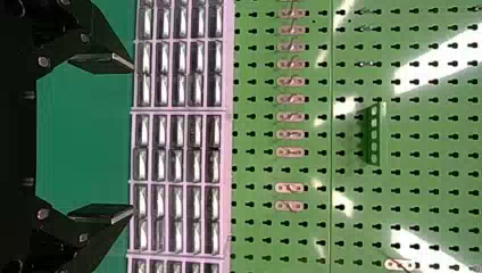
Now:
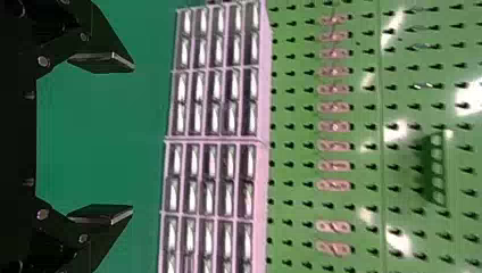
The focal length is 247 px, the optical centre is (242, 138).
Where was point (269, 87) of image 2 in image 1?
[232, 60]
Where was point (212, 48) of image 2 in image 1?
[175, 19]
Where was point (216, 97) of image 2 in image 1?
[181, 68]
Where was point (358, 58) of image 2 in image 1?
[313, 36]
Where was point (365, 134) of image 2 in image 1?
[318, 106]
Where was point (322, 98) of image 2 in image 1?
[281, 72]
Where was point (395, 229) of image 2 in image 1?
[339, 187]
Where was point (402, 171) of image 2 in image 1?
[347, 137]
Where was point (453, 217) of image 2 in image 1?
[383, 175]
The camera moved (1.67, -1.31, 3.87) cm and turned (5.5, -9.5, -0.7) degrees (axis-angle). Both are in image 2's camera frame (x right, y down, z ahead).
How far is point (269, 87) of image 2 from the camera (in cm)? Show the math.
Match in image 1: (232, 60)
Lens distortion: small
Without the rotation = (232, 60) rotated by (-5.5, 9.5, 0.7) degrees = (274, 85)
Shift in x = 274 - 269 = 5 px, too small to triangulate
Depth by eye ≈ 65.2 cm
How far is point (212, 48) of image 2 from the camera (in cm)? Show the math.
Match in image 1: (175, 19)
Lens distortion: small
Without the rotation = (175, 19) rotated by (-5.5, 9.5, 0.7) degrees = (220, 49)
Shift in x = 220 - 212 = 8 px, too small to triangulate
Depth by eye ≈ 57.4 cm
